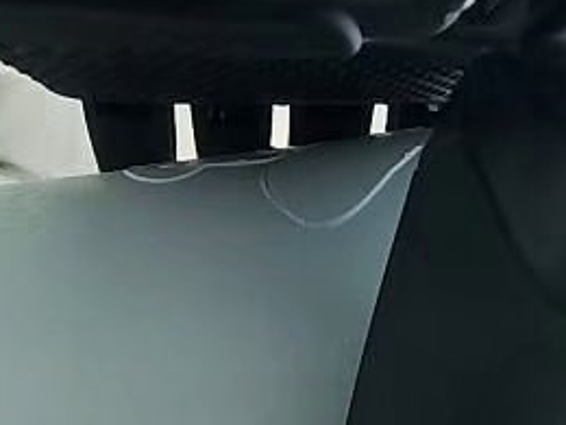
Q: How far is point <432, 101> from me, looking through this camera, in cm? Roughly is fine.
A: Point <432, 101> sits 9cm from the camera.
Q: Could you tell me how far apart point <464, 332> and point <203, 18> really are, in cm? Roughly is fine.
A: The direct distance between point <464, 332> and point <203, 18> works out to 4cm.
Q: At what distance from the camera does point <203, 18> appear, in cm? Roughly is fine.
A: The distance between the lens and point <203, 18> is 6cm.
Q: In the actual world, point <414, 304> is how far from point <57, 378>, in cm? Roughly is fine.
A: A straight line from point <414, 304> to point <57, 378> would be 5cm long.
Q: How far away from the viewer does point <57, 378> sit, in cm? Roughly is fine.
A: The distance from the camera to point <57, 378> is 9cm.
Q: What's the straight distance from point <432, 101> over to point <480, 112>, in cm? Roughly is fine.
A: The distance from point <432, 101> to point <480, 112> is 3cm.
